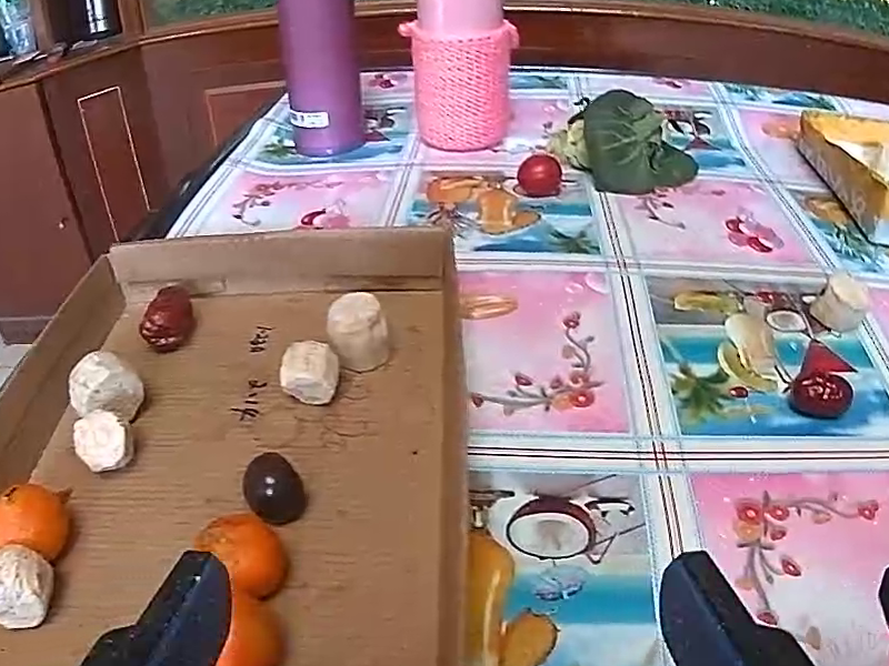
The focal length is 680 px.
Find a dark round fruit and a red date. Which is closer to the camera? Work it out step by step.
Dark round fruit: at (271, 486), depth ≈ 24.5 cm
Red date: at (167, 319), depth ≈ 33.1 cm
Compare the depths: 24.5 < 33.1
Closer: dark round fruit
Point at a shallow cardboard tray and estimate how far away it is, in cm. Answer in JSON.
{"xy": [381, 627], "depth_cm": 22.1}
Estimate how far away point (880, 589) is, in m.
0.139
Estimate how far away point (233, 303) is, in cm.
37.3
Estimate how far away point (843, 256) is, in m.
0.403
